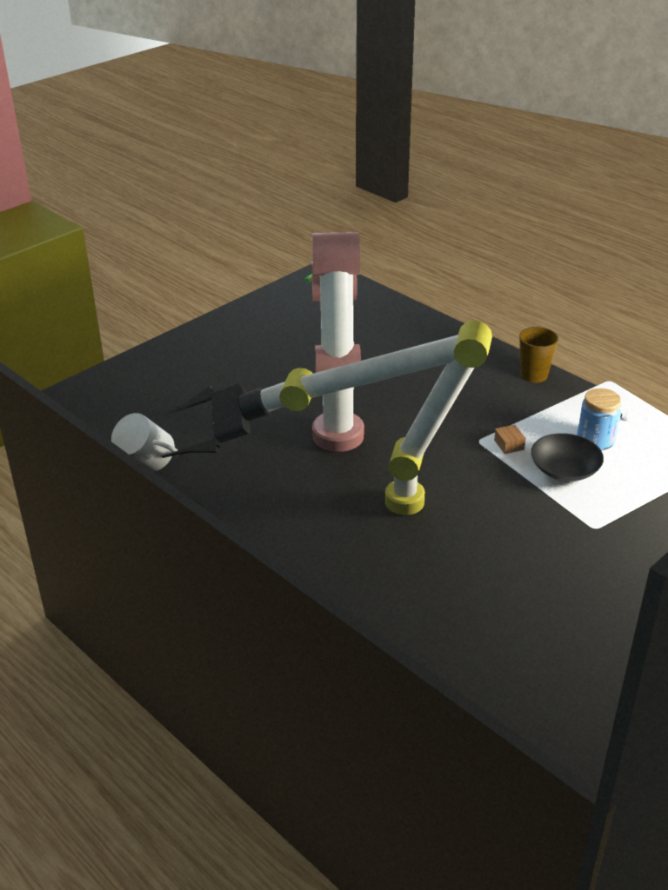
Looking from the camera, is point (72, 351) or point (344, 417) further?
point (72, 351)

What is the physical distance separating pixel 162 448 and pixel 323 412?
341 mm

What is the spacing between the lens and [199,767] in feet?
8.000

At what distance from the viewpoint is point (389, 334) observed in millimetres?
2647

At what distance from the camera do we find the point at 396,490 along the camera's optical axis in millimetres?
2106

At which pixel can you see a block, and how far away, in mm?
(510, 439), 2256 mm

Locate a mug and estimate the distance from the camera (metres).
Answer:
(143,441), 2.139 metres

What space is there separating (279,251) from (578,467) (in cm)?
244.5

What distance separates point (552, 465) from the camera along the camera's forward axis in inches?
87.72

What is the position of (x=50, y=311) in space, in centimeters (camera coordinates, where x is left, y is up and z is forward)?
(85.4, 40.3, 329.4)

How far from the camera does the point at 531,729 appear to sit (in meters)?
1.708

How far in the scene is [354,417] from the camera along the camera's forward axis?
2313 millimetres

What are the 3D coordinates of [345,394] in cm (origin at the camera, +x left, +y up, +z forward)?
(-2.4, 10.3, 221.4)

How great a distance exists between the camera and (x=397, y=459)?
204.0 cm

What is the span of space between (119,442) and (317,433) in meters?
0.407

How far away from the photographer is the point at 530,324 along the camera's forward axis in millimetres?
3945

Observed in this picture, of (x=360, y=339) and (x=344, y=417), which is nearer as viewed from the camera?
(x=344, y=417)

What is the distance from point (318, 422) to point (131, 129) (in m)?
3.647

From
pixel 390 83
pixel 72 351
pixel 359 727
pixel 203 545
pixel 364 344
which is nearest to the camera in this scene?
pixel 359 727
